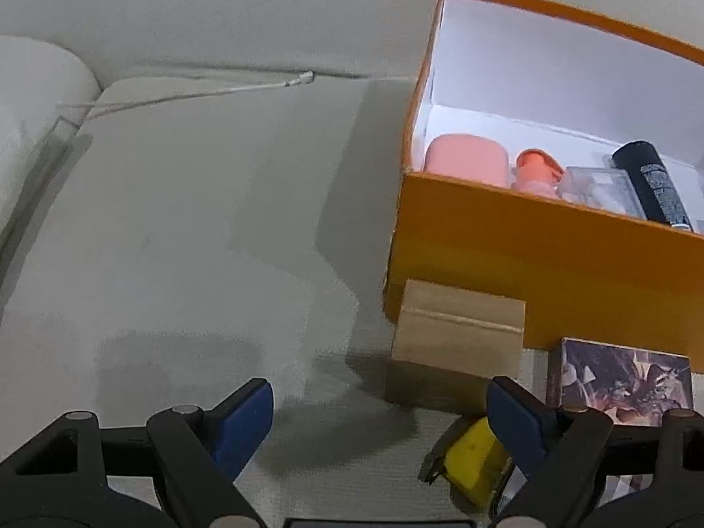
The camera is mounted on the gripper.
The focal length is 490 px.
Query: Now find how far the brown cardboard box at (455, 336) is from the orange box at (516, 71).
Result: 24.3 cm
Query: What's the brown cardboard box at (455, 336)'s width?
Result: 5.8 cm
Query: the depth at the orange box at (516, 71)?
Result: 35.3 cm
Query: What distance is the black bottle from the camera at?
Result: 31.8 cm
